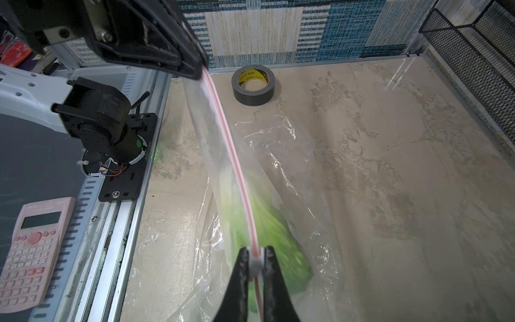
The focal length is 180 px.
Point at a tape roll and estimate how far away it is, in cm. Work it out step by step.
Position in the image: (253, 72)
Endpoints: (232, 85), (274, 85)
Size in the image = 274 − 232 = 42 px
Actual size ≈ 10.2 cm
Distance = focal length × actual size ÷ size in the image = 180 × 10.2 ÷ 42 = 43.7 cm
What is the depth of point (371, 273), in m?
0.278
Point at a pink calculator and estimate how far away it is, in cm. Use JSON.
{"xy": [43, 217], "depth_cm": 31.5}
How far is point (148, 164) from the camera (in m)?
0.380
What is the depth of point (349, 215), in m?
0.318
